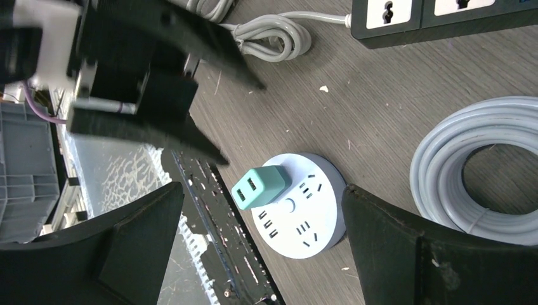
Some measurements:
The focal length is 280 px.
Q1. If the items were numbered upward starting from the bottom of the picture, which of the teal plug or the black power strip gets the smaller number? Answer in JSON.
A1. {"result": "the teal plug"}

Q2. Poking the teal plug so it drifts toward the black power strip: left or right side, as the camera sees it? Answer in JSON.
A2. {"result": "left"}

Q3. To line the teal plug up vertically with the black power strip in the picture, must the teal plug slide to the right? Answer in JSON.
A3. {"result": "yes"}

